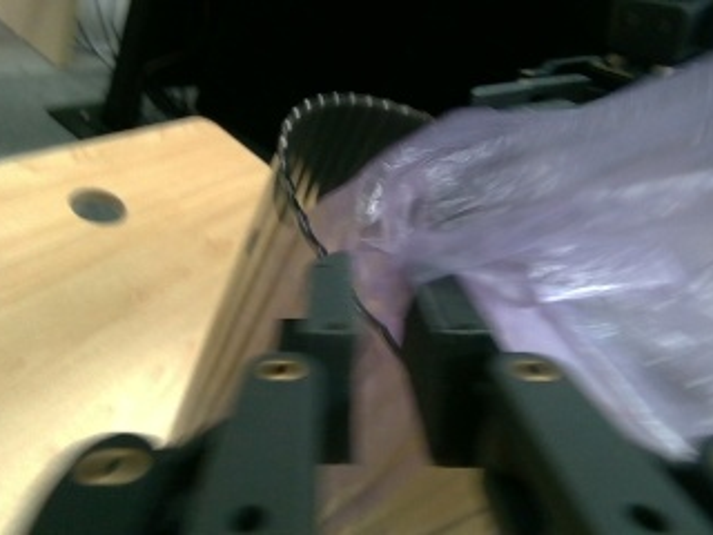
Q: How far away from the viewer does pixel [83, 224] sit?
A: 419 millimetres.
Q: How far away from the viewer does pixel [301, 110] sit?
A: 183 millimetres.
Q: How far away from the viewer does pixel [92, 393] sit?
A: 321 millimetres.
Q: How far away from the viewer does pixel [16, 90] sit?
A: 1506 millimetres.
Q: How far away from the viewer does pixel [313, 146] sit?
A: 214 millimetres.
